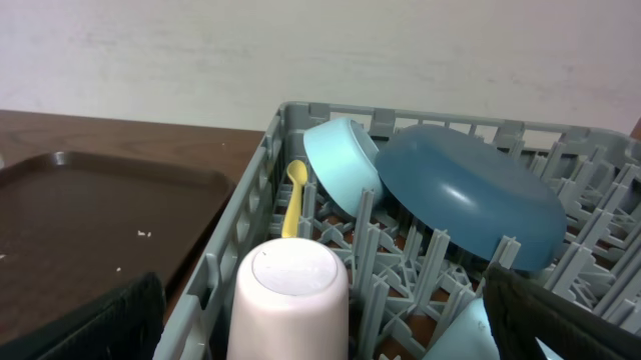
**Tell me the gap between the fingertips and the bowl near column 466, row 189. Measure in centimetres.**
Around 22.2 cm

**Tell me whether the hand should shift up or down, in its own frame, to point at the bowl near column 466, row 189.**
Down

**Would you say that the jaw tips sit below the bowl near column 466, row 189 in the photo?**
Yes

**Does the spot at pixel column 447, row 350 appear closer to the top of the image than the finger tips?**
No

